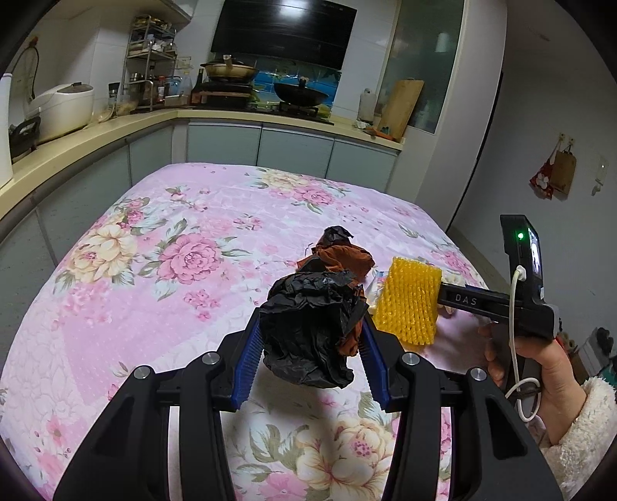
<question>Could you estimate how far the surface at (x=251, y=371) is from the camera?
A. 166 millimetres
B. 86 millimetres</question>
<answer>B. 86 millimetres</answer>
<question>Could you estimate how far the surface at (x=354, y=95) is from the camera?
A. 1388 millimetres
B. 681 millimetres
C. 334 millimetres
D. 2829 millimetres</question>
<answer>A. 1388 millimetres</answer>
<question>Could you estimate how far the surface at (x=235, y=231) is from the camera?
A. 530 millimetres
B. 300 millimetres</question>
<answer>B. 300 millimetres</answer>
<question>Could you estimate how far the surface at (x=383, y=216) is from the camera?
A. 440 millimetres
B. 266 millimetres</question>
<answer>A. 440 millimetres</answer>
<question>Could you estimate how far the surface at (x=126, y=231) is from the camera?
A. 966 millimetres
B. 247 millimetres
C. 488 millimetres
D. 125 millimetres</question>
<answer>B. 247 millimetres</answer>
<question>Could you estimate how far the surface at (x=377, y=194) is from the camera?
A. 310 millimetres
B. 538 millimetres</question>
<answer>B. 538 millimetres</answer>
